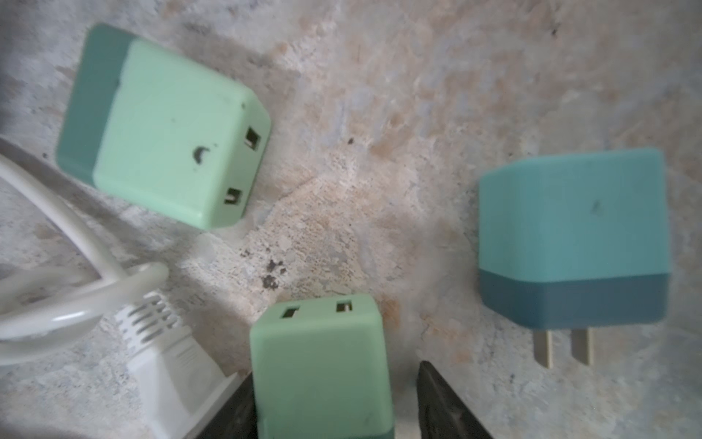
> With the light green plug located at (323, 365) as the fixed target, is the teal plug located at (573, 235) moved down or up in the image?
down
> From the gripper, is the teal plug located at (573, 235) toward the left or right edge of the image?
right
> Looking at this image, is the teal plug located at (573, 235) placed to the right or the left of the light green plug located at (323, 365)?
right
